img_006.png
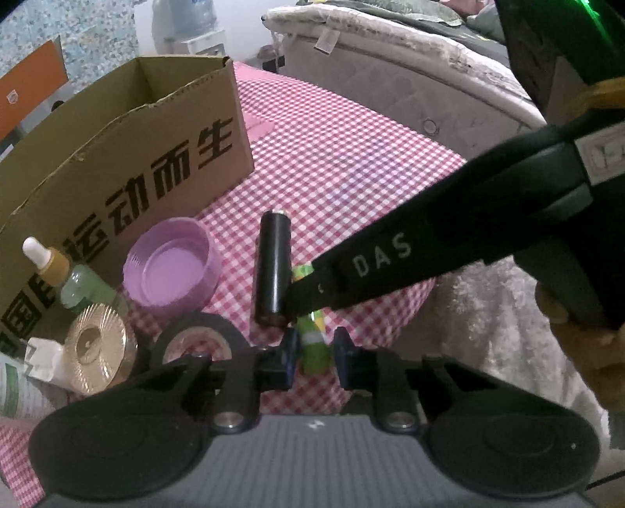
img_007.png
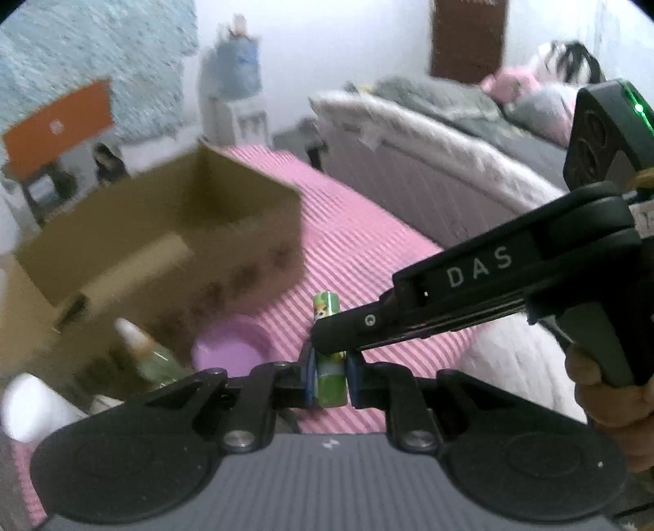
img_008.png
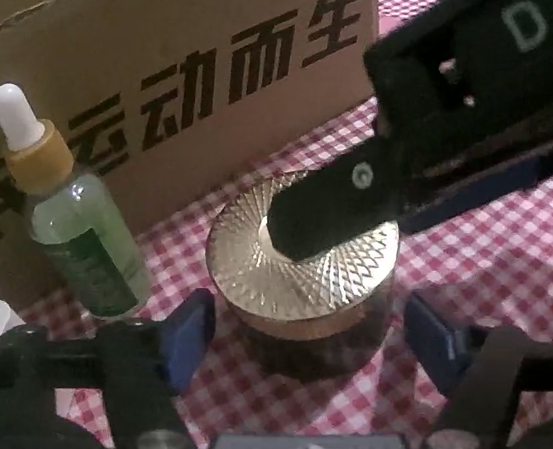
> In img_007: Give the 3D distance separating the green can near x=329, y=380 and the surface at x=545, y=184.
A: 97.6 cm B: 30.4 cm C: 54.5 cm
C
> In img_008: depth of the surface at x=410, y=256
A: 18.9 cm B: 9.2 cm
A
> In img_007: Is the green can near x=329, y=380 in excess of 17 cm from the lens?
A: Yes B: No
B
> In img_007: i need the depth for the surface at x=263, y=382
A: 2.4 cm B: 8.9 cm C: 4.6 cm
B
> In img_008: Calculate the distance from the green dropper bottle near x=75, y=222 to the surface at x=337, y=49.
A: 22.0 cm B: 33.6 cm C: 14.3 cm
C
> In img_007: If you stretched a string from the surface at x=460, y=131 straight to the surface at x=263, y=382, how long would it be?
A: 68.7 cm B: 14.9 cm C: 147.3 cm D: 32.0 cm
A
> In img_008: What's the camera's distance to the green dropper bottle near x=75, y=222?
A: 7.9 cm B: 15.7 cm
B
